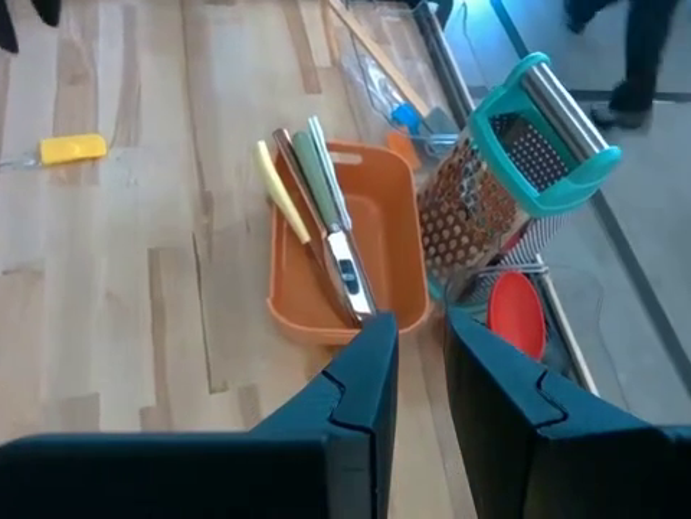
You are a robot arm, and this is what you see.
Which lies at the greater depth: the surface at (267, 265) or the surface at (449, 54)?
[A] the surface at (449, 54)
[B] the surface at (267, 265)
A
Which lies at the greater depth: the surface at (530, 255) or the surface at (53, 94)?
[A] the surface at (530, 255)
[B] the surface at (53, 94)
B
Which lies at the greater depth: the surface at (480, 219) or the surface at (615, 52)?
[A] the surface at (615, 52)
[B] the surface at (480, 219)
A
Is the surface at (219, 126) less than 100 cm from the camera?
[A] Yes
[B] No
A
